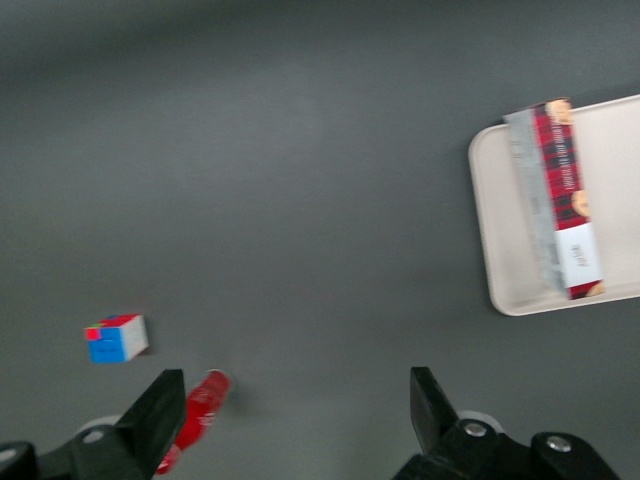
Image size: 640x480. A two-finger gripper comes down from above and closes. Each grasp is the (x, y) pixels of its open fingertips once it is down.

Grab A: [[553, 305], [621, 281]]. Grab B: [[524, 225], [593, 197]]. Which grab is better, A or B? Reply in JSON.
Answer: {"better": "B", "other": "off_balance"}

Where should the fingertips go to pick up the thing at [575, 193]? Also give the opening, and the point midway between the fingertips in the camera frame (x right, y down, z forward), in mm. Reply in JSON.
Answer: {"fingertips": [[526, 212], [585, 185]], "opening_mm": 76, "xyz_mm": [293, -58, 485]}

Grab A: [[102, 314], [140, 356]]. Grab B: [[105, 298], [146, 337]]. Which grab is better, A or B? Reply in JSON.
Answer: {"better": "A", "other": "slips"}

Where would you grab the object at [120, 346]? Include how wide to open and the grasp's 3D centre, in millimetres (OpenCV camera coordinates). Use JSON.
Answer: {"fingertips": [[101, 315], [140, 356]], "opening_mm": 89, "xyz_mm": [-324, 146, 620]}

